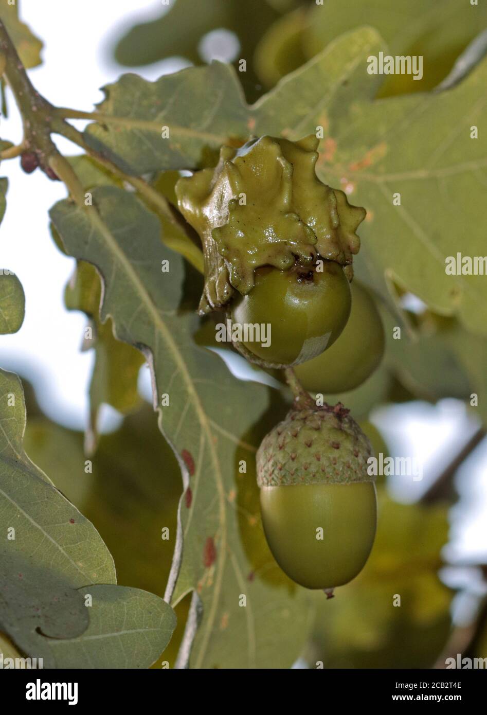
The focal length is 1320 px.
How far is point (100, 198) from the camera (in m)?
0.174
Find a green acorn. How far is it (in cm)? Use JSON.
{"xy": [318, 496], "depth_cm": 16.5}
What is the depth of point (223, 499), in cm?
17.9
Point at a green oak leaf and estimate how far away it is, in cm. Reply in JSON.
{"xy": [194, 436], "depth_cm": 17.4}
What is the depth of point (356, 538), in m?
0.164
